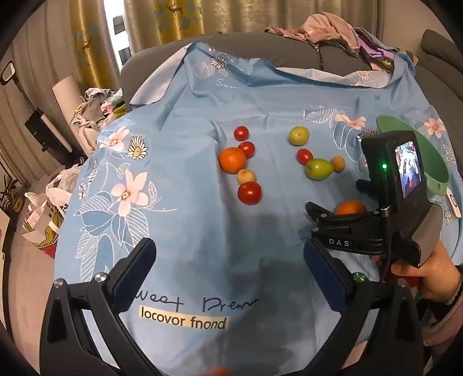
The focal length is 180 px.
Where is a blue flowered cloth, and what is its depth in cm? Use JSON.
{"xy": [230, 294], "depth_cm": 15.6}
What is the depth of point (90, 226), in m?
0.217
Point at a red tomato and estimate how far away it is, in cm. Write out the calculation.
Pixel: (249, 191)
Endpoints: (237, 193), (261, 193)
Span in the image = 261 − 237 = 24 px
Actual span ≈ 3.1 cm
Depth = focal length × actual span / span in the image = 180 × 3.1 / 24 = 23.2 cm
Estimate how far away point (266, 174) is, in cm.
26.9
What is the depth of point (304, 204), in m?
0.230
